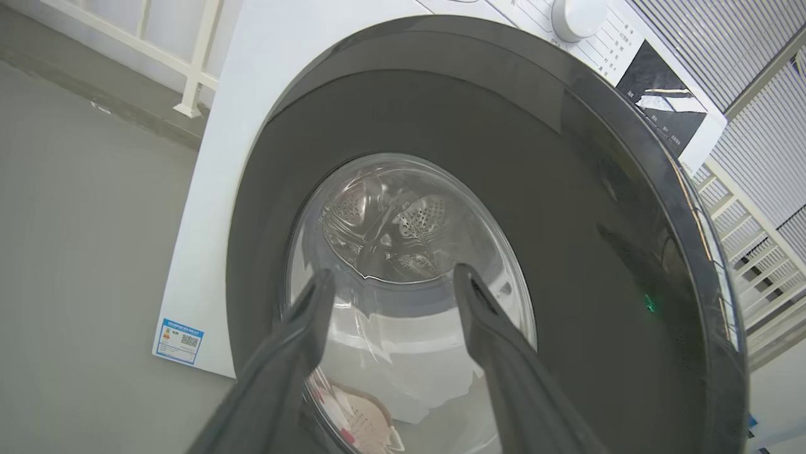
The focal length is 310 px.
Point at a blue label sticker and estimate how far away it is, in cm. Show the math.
Location: (180, 338)
Edge pixels: (160, 335), (197, 348)
Apparent span = sqrt((197 - 160)^2 + (348 - 335)^2) = 39 px
True span: about 5.9 cm
Depth = focal length * true span / apparent span = 310 * 5.9 / 39 = 46.9 cm
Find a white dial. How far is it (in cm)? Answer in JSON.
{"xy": [580, 29], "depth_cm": 29.5}
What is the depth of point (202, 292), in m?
0.417
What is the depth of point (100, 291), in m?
0.518
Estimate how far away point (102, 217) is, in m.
0.622
